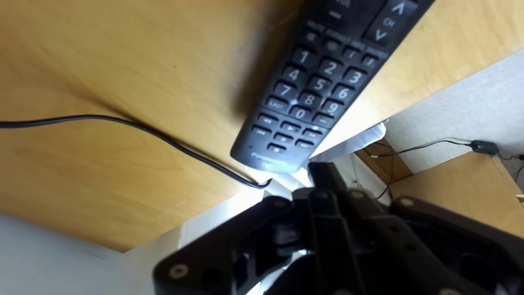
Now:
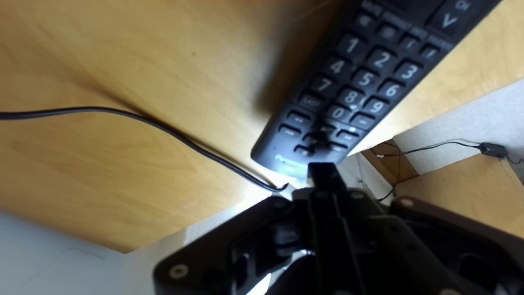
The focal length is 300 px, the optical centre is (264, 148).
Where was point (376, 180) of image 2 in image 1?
[371, 180]
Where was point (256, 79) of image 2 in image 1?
[231, 86]
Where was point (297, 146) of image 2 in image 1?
[269, 144]
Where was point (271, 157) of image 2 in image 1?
[248, 155]
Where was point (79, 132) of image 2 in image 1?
[76, 138]
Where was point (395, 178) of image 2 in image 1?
[389, 178]
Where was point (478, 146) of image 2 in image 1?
[469, 144]
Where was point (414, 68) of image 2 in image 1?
[359, 74]
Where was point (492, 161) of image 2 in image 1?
[483, 158]
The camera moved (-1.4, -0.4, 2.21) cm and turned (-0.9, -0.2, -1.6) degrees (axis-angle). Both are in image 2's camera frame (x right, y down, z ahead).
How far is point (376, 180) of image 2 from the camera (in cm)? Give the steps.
Match in image 1: (371, 180)
Lens distortion: small
Corrected for the turn = (371, 180) rotated by (0.9, 0.2, 1.6) degrees = (371, 178)
Shift in x = 371 − 376 = -5 px, too small to triangulate
Depth by eye ≈ 133.4 cm
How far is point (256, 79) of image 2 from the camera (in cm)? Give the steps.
Match in image 1: (231, 86)
Lens distortion: small
Corrected for the turn = (231, 86) rotated by (0.9, 0.2, 1.6) degrees = (234, 80)
Shift in x = 234 − 256 = -22 px
Pixels from centre = 234 − 264 = -30 px
Depth = (focal length × move right − pixels from centre × move ahead) / shift = (300 × (-1.4) − (-30) × 2.21) / (-22) = (-420 − (-66.3)) / (-22) = -353.7 / (-22) = 16.1 cm
